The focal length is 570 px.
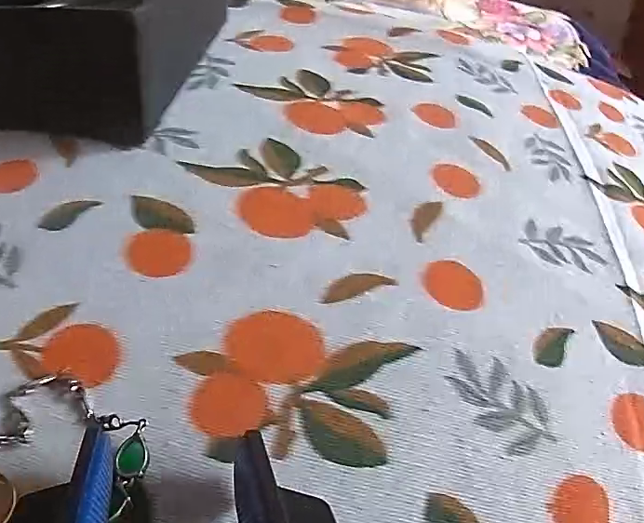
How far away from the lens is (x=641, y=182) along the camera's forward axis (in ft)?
0.846

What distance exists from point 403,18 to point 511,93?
8.9 centimetres

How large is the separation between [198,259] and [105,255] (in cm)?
2.9

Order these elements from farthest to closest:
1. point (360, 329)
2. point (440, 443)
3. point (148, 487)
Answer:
point (360, 329)
point (440, 443)
point (148, 487)

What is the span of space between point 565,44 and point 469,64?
3.529 feet

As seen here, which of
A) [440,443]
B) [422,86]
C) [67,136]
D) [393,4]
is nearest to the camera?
[440,443]

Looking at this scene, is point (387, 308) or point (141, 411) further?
point (387, 308)

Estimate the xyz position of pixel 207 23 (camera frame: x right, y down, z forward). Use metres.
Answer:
(-0.049, -0.114, 0.253)

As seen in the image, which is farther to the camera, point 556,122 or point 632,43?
point 632,43

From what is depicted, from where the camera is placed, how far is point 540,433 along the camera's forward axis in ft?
0.493

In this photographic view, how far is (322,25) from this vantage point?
31.2 centimetres

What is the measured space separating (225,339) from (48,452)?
0.185ft

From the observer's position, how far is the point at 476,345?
0.168 m

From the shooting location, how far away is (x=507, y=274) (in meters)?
0.192

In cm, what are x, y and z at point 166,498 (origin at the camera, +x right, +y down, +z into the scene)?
(-3.4, 5.4, 12.0)

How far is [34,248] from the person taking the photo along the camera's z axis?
0.165 meters

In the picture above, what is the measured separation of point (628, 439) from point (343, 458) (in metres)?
0.093

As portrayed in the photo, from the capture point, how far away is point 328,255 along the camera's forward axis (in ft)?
0.599

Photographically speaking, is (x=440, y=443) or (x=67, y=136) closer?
(x=440, y=443)

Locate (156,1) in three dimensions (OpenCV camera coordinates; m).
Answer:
(-0.053, -0.093, 0.181)

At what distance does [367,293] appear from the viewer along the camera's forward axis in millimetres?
174

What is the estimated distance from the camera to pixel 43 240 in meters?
0.168

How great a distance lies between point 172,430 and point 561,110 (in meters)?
0.265
